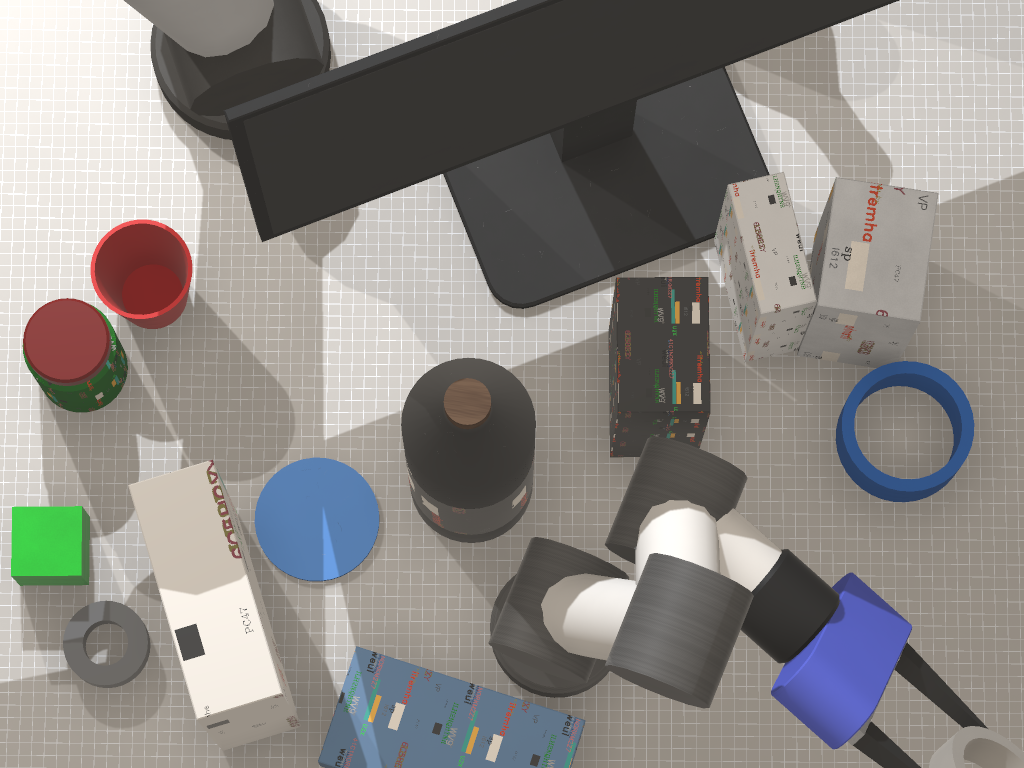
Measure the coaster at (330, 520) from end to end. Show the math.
Physical size ≈ 8.8 cm
Edge pixels: (255, 520), (378, 520)
Size in pixels = 378 − 255 = 123 px
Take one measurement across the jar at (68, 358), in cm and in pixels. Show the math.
Physical size ≈ 6.3 cm
Edge pixels: (36, 379), (113, 330)
Size in pixels = √((113 − 36)² + (379 − 330)²) = 91 px
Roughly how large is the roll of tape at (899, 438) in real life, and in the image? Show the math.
Physical size ≈ 10.0 cm
Edge pixels: (867, 491), (942, 371)
Size in pixels = √((942 − 867)² + (491 − 371)²) = 142 px
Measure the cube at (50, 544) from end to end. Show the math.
Physical size ≈ 5.7 cm
Edge pixels: (50, 506), (50, 585)
Size in pixels = 585 − 506 = 79 px
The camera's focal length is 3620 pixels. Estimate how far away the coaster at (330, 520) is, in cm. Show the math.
Distance from the camera = focal length × physical size ÷ size in pixels = 3620 × 8.8 ÷ 123 = 259.0 cm
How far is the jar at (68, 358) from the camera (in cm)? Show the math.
Distance from the camera = focal length × physical size ÷ size in pixels = 3620 × 6.3 ÷ 91 = 250.6 cm
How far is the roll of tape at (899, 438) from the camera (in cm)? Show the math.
Distance from the camera = focal length × physical size ÷ size in pixels = 3620 × 10.0 ÷ 142 = 254.9 cm
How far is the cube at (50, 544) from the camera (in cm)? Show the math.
Distance from the camera = focal length × physical size ÷ size in pixels = 3620 × 5.7 ÷ 79 = 261.2 cm
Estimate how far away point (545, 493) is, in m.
2.589
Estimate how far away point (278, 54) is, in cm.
250.6
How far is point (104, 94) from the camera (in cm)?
264.4
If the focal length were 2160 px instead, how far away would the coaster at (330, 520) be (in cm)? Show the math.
Distance from the camera = focal length × physical size ÷ size in pixels = 2160 × 8.8 ÷ 123 = 154.5 cm
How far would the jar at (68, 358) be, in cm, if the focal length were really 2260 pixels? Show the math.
Distance from the camera = focal length × physical size ÷ size in pixels = 2260 × 6.3 ÷ 91 = 156.5 cm
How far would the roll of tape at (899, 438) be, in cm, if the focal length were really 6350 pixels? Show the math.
Distance from the camera = focal length × physical size ÷ size in pixels = 6350 × 10.0 ÷ 142 = 447.2 cm
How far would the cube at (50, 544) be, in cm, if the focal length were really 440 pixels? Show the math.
Distance from the camera = focal length × physical size ÷ size in pixels = 440 × 5.7 ÷ 79 = 31.7 cm
